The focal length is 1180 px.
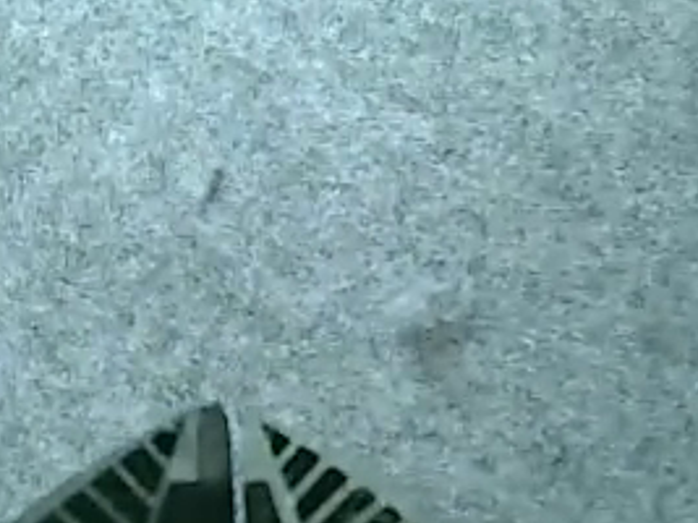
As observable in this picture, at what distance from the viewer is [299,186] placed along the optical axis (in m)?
0.281

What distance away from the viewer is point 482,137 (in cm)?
27.1

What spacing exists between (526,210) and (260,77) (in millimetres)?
71

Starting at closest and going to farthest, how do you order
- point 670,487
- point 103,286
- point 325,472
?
point 325,472, point 670,487, point 103,286

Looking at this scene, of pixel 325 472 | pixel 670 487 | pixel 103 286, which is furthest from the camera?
pixel 103 286

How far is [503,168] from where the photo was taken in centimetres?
27.0

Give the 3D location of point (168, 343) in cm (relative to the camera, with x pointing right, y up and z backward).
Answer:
(-4.4, -2.0, -28.8)

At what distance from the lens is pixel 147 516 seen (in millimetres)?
116

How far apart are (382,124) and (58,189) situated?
3.34 inches

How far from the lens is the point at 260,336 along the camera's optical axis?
0.282 metres

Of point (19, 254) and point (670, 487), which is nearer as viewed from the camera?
point (670, 487)

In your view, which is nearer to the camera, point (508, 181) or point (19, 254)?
point (508, 181)

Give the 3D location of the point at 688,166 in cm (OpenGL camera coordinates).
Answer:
(7.4, 2.1, -26.0)

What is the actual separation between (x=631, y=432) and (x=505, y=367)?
0.030 metres

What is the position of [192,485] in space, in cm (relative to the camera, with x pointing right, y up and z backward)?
(-1.6, -2.3, -12.3)

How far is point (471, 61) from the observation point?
0.271 metres

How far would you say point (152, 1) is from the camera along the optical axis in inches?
11.41

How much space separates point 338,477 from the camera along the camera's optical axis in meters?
0.122

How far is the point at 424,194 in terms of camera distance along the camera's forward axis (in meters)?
0.274

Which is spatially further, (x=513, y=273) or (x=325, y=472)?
(x=513, y=273)

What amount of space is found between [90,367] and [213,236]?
4.6cm

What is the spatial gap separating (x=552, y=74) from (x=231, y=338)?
9.7cm

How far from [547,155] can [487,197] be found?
16 millimetres
